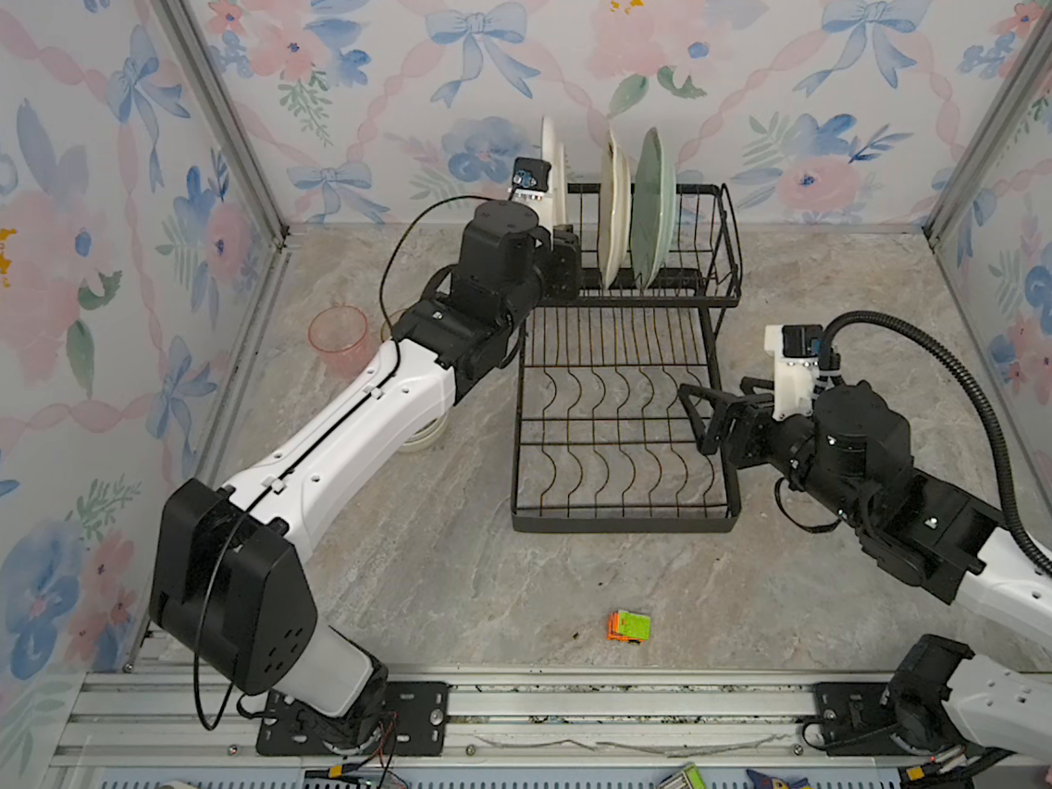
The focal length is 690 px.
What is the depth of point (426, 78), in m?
1.039
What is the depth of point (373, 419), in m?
0.506
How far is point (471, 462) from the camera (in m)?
0.948
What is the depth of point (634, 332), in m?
1.062
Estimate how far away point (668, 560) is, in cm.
86.6
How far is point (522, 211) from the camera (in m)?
0.611
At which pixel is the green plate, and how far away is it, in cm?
(653, 247), 76.4 cm
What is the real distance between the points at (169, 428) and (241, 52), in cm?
54.3
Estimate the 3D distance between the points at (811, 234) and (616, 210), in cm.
62.2
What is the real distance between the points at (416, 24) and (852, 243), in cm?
80.8
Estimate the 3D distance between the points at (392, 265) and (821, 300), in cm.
77.0
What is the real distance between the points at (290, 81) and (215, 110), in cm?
11.9
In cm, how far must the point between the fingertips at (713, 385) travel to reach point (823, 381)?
13.8
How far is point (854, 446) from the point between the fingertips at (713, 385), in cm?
21.7
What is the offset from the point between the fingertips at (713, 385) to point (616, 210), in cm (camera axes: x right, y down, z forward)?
-10.6, -19.0, -0.2
